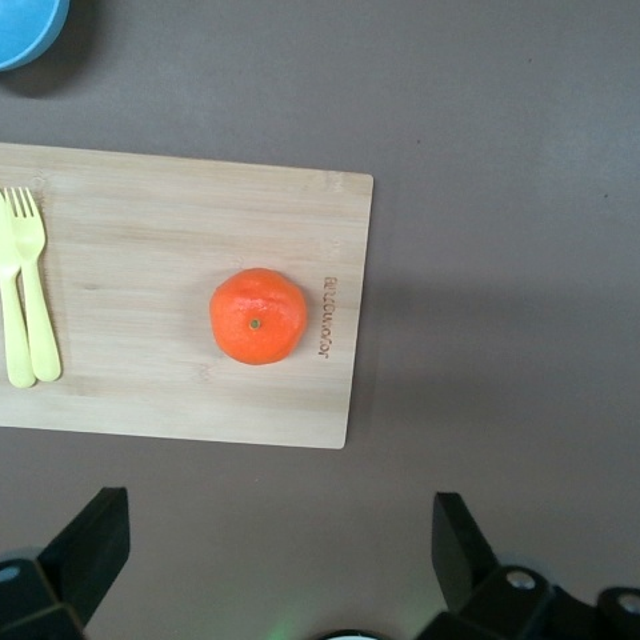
**Would you mind estimating how wide the orange is, in cm?**
7.2 centimeters

